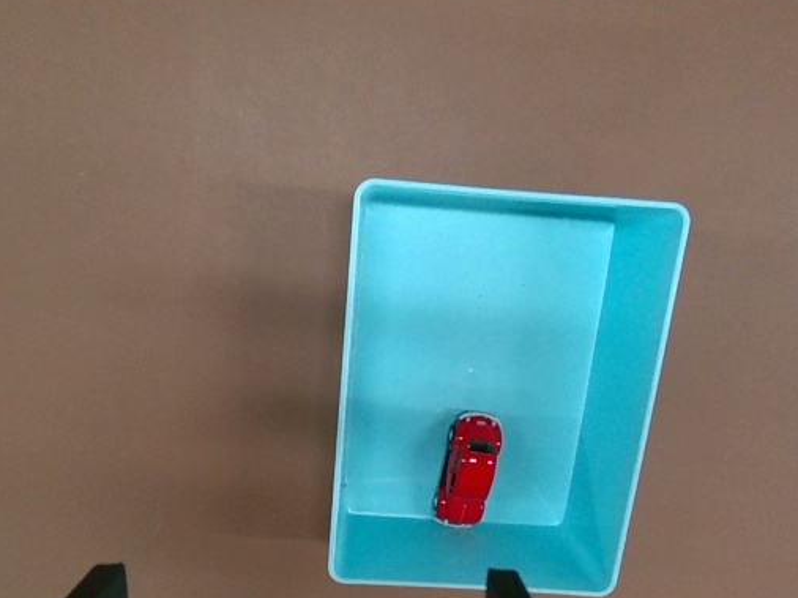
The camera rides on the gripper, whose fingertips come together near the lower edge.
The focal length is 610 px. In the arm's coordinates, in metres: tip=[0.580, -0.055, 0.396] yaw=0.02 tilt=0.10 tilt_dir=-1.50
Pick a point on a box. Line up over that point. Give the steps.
Box: pixel (641, 377)
Where the gripper would land: (333, 333)
Offset right in the picture: about 0.246 m
Offset up in the picture: about -0.025 m
Picture right, in the arm's axes = (cos(yaw), sin(yaw)) = (cos(0.02), sin(0.02)) = (1.000, 0.020)
Picture up, in the arm's axes = (-sin(yaw), cos(yaw)) = (-0.020, 1.000)
Move = offset right * picture right + offset up * picture up = 0.246 * (1.000, 0.020) + (-0.025) * (-0.020, 1.000) = (0.246, -0.020) m
Goal = tip + move = (0.580, -0.055) + (0.246, -0.020) = (0.826, -0.075) m
Distance to move = sqrt(0.246^2 + (-0.020)^2) = 0.247 m
Already lined up (within 0.02 m)? 0.247 >= 0.02, so no
